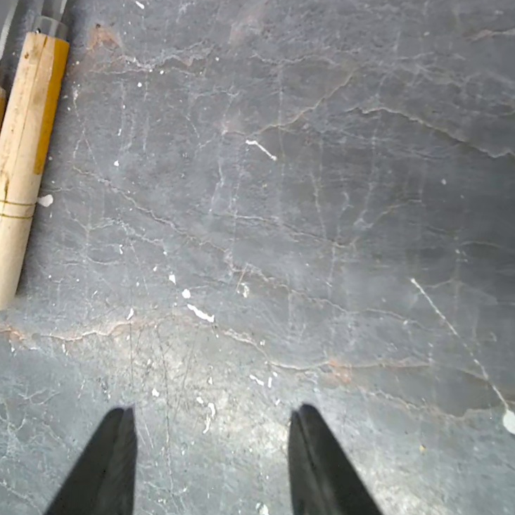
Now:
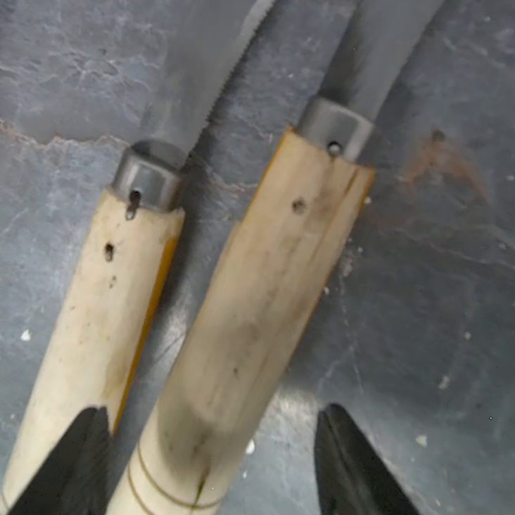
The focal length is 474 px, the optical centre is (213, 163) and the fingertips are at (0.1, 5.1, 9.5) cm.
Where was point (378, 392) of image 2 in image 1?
[96, 148]
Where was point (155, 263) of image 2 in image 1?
out of view
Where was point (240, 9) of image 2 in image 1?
out of view
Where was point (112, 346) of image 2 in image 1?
out of view
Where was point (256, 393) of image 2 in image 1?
[24, 139]
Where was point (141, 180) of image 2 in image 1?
out of view
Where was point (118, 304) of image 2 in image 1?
out of view
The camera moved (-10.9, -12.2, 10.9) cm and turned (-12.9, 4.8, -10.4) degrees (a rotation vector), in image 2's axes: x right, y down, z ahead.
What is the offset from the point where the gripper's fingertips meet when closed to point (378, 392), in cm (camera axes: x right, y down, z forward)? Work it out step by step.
In image 1: (96, 148)
Lens distortion: small
Corrected for the turn = (96, 148) rotated by (12.9, -4.8, 10.4) degrees = (62, 11)
Shift in y = 11 − 392 = -381 px
Pixels from centre = 11 − 163 = -152 px
Depth = (focal length × move down − pixels from centre × move ahead) ÷ shift = (474 × (-12.2) − (-152) × 10.9) ÷ (-381) = (-5782.8 − (-1656.8)) ÷ (-381) = -4126 ÷ (-381) = 10.8 cm
Right of the camera ≈ 3.8 cm
Down from the camera ≈ 4.9 cm
From the fingertips = (right, down, depth) − fingertips = (3.8, 4.9, 10.8) − (0.1, 5.1, 9.5) = (3.7, -0.2, 1.3) cm
Would closing now pinch that exact spot? maybe
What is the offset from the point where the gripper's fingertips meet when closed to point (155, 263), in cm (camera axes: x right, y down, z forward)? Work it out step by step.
In image 1: out of view, so can't triangulate
Depth ≈ 10.8 cm
Right of the camera ≈ -1.3 cm
Down from the camera ≈ 2.1 cm
From the fingertips = (right, down, depth) − fingertips = (-1.3, 2.1, 10.8) − (0.1, 5.1, 9.5) = (-1.4, -3.0, 1.3) cm
Would closing now pinch that exact spot? no
